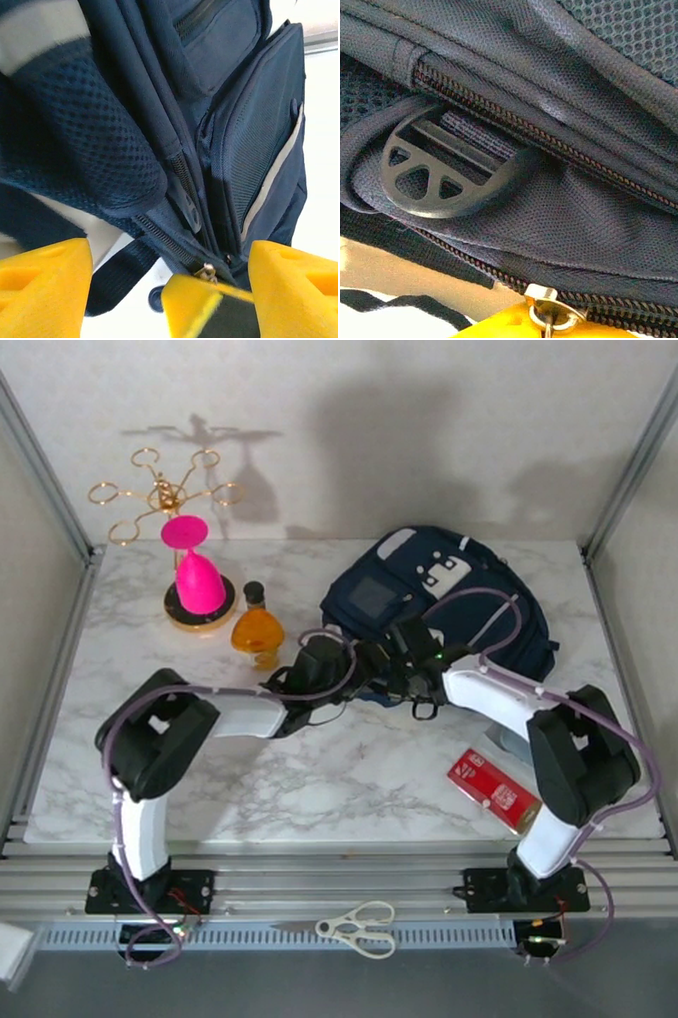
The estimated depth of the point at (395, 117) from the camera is 3.9 inches.
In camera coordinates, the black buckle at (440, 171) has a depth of 3.5 inches.
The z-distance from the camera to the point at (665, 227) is 3.3 inches.
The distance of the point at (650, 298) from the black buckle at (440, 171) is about 2.2 inches.
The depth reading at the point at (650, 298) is 2.9 inches.
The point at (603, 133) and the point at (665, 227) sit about 1.1 inches from each other.
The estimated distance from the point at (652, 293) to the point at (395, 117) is 3.1 inches.
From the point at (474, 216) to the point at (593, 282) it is 1.2 inches.
